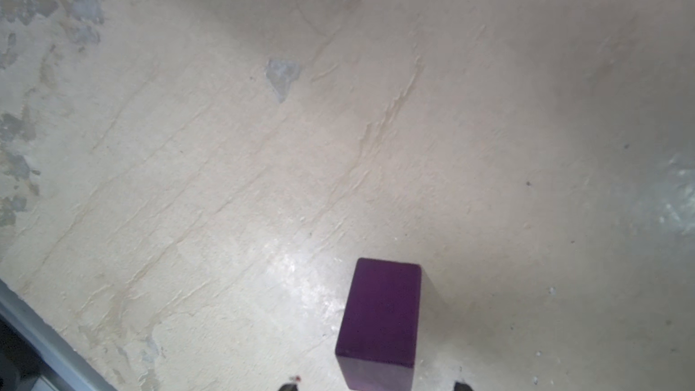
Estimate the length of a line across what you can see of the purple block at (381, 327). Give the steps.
True size ≈ 2.9 cm
Edges: (342, 323), (416, 332)
Size in pixels = √((416 - 342)² + (332 - 323)²) = 75 px
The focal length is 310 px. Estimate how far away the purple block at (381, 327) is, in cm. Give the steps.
Depth = focal length · true size / size in pixels = 310 · 2.9 / 75 = 12.0 cm
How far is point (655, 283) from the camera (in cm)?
12.1
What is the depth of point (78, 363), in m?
0.17
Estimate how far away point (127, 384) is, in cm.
16.2
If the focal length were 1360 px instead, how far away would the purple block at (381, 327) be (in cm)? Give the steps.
Depth = focal length · true size / size in pixels = 1360 · 2.9 / 75 = 52.6 cm
